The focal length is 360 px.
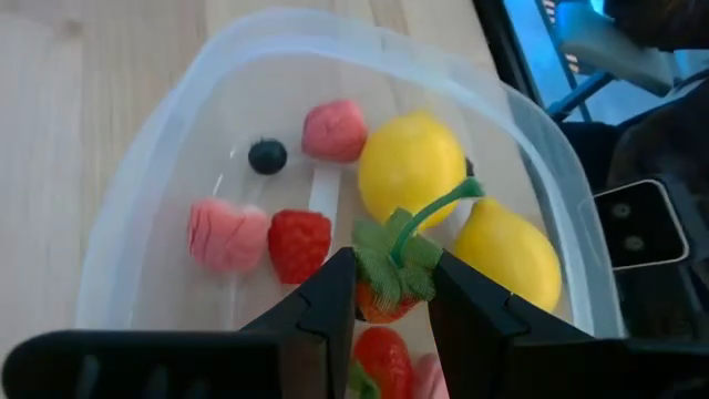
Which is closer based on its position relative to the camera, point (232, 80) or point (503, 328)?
point (503, 328)

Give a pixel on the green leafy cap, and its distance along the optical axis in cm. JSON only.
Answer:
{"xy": [394, 261], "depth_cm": 9.6}

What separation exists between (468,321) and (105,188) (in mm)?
157

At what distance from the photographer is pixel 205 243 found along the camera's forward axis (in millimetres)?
116

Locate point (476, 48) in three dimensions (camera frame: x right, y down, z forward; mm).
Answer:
(86, -111, 256)

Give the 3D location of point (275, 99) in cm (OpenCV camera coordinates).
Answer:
(-4.1, -5.1, 17.7)

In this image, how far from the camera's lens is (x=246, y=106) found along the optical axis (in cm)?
16.9

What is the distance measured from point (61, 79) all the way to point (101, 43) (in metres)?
0.028

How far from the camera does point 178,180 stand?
139 mm

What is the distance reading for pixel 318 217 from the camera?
5.20 inches

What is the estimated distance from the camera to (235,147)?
0.161 metres

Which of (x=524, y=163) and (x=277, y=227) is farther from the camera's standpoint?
(x=524, y=163)

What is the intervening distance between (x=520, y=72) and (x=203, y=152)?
22.7 centimetres

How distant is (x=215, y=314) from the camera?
141 mm

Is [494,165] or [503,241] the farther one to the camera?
[494,165]

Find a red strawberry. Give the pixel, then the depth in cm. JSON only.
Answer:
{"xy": [381, 305], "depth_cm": 9.2}

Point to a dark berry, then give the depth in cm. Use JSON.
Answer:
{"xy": [268, 157], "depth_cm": 14.6}

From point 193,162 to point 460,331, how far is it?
4.72 inches

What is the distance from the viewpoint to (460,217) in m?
0.185

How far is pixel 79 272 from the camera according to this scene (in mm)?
138
